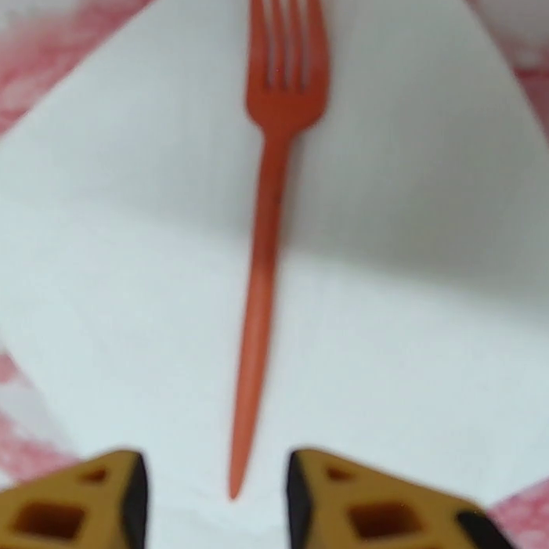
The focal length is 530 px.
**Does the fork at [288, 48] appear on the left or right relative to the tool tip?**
right

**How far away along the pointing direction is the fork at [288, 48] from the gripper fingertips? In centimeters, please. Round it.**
8

